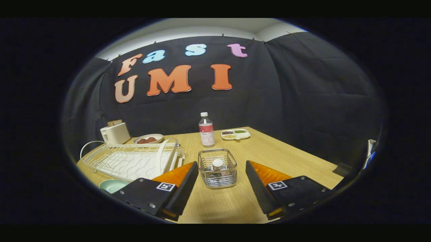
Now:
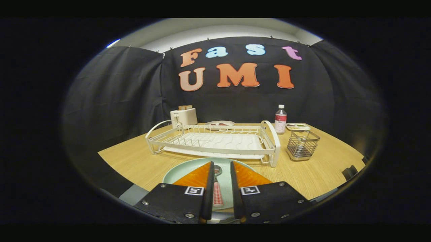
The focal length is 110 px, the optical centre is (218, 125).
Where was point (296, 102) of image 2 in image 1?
[235, 104]
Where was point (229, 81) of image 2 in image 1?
[159, 88]
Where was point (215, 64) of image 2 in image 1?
[148, 69]
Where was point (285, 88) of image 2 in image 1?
[222, 90]
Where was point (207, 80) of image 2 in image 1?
[138, 88]
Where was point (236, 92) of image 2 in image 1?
[167, 100]
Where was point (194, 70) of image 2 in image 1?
[128, 79]
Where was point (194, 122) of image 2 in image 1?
[125, 138]
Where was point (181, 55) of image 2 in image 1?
[123, 62]
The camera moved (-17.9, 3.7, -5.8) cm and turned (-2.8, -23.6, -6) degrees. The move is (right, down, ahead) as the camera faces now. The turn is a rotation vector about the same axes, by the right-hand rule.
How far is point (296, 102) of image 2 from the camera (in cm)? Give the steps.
Same point in image 1: (235, 104)
Lens distortion: too large to triangulate
Depth by eye ≈ 71.3 cm
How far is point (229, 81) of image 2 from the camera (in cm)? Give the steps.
Same point in image 1: (159, 88)
Lens distortion: too large to triangulate
Depth by eye ≈ 82.0 cm
